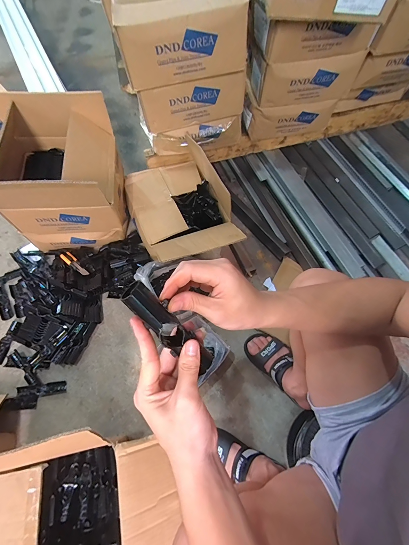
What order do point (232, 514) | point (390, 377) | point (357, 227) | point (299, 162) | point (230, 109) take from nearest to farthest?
point (232, 514) → point (390, 377) → point (230, 109) → point (357, 227) → point (299, 162)

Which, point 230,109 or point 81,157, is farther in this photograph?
point 230,109

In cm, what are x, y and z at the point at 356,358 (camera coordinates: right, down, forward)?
(26.6, 15.1, 44.1)

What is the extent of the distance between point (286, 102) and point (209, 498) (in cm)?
101.3

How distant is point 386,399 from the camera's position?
17.94 inches

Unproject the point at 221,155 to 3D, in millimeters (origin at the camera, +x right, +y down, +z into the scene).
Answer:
(67, -470, 1008)

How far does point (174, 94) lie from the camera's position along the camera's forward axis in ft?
2.299

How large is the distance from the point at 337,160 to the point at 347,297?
0.970 m

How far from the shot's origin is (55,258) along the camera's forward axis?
0.876m

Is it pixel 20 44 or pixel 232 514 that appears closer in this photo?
pixel 232 514

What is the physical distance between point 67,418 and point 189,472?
24.46 inches

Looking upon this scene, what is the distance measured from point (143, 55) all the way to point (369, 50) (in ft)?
2.214

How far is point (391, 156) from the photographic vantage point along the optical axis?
1.083m

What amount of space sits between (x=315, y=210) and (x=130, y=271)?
0.720m

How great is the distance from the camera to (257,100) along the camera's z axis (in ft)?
2.737

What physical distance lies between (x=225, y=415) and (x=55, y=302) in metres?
0.618

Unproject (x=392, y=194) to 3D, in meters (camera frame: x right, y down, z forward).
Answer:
(0.741, -0.307, 0.991)

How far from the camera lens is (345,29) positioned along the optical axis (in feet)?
2.110

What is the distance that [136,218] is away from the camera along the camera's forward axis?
33.78 inches

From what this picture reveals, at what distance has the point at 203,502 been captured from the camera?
23.9 centimetres

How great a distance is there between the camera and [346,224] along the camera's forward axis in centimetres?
95.5

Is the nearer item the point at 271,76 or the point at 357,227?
the point at 271,76

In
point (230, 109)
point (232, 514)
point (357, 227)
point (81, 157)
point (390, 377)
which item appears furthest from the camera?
point (357, 227)
